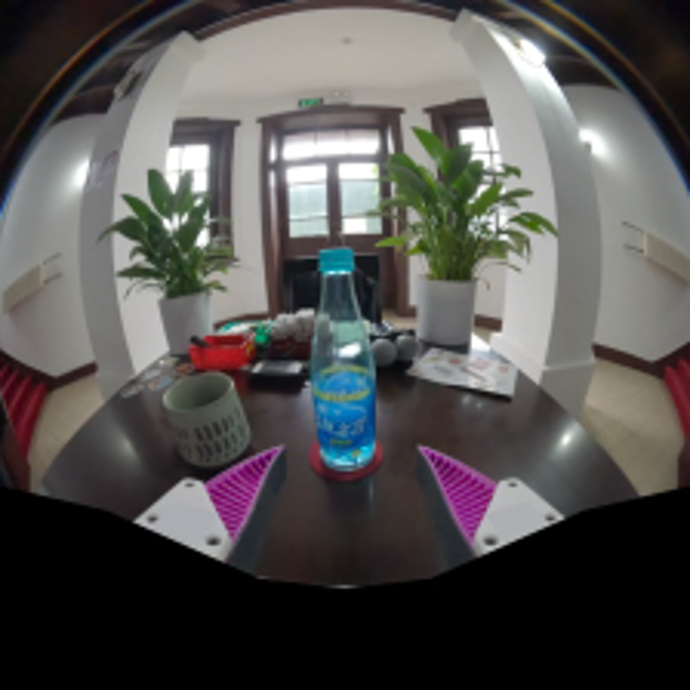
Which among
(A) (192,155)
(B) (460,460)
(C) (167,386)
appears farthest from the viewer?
(A) (192,155)

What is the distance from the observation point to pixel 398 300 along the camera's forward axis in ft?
11.459

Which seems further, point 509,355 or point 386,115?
point 386,115

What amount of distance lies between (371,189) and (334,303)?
146.66 inches

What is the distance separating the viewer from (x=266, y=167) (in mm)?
2804

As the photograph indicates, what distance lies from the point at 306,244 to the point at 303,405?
354.7 centimetres

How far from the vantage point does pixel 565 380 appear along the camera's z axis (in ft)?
3.278

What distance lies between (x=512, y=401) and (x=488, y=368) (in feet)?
0.425

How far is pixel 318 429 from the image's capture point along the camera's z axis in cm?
26.1

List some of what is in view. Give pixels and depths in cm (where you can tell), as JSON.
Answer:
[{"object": "white patterned cup", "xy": [207, 414], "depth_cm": 24.9}, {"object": "dark round table", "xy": [340, 509], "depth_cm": 22.9}, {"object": "clear plastic water bottle", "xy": [343, 365]}]

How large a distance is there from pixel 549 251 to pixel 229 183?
3.526 metres

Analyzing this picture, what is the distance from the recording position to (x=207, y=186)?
113.33 inches

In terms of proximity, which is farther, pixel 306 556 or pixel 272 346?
pixel 272 346

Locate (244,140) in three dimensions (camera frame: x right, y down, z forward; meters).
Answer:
(-1.366, -2.727, 2.614)

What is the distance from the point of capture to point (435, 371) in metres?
0.497

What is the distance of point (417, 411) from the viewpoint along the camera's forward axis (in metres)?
0.387

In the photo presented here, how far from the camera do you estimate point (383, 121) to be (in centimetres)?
272.7

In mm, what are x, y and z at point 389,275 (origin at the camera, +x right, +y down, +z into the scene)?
(598, -945, 3644)
